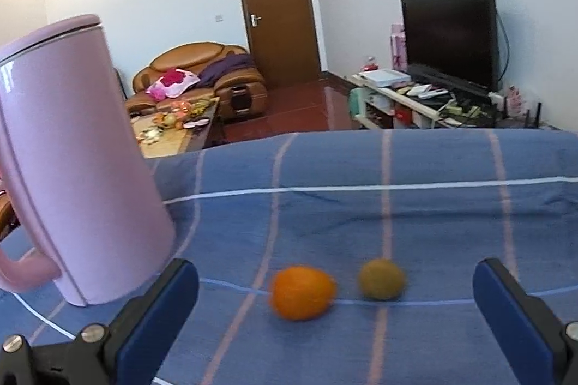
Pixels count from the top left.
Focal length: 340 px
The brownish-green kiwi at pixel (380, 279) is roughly 3.1 cm across.
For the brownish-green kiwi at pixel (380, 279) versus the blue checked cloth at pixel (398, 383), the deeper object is the brownish-green kiwi.
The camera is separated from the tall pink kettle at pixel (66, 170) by 17.6 cm.
